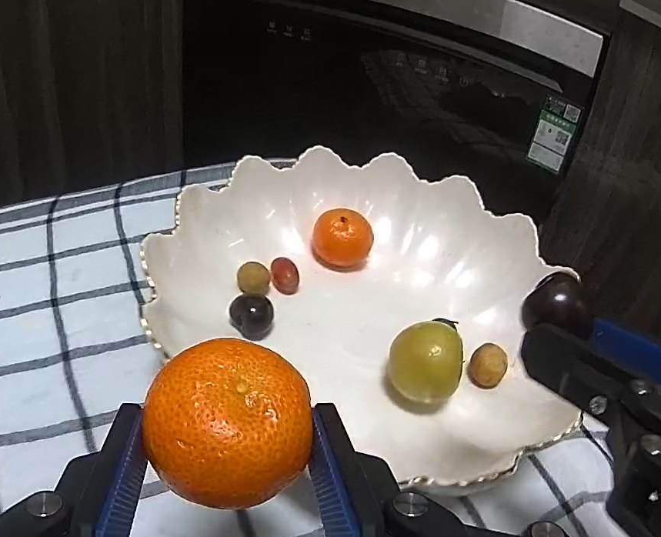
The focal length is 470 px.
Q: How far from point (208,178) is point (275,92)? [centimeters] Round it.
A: roughly 28 cm
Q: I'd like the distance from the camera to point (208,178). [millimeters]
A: Approximately 440 mm.
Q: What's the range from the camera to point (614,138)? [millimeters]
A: About 452 mm.
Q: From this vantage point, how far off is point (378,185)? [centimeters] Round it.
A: That's 39 cm.
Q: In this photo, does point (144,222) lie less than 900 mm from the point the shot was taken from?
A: yes
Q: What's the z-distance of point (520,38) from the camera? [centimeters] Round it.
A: Depth: 45 cm.
